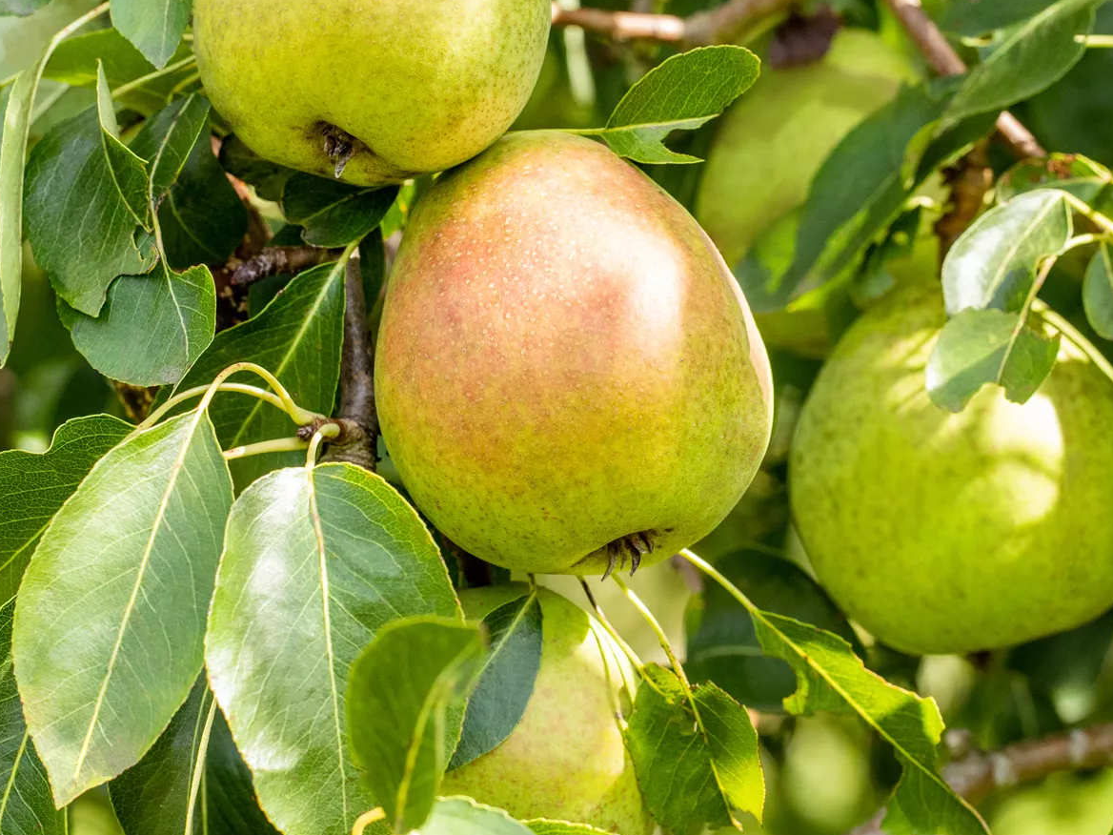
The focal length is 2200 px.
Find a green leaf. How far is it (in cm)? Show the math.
Position in the image: (313, 633)
Opposite edges: (286, 834), (333, 463)
Apparent size = √((333 − 286)² + (834 − 463)²) = 374 px
True size ≈ 6.1 cm
Depth = focal length × true size / apparent size = 2200 × 6.1 / 374 = 35.9 cm
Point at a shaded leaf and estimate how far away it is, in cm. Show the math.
Position in the image: (120, 600)
Opposite edges: (57, 801), (183, 414)
Apparent size = √((183 − 57)² + (801 − 414)²) = 407 px
True size ≈ 6.7 cm
Depth = focal length × true size / apparent size = 2200 × 6.7 / 407 = 36.2 cm
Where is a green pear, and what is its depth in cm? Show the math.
Position in the image: (569, 361)
Opposite edges: (495, 148), (635, 563)
Apparent size = √((635 − 495)² + (563 − 148)²) = 438 px
True size ≈ 7.6 cm
Depth = focal length × true size / apparent size = 2200 × 7.6 / 438 = 38.2 cm
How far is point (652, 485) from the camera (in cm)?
37.2
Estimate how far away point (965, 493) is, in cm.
48.1
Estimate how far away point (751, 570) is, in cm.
54.3
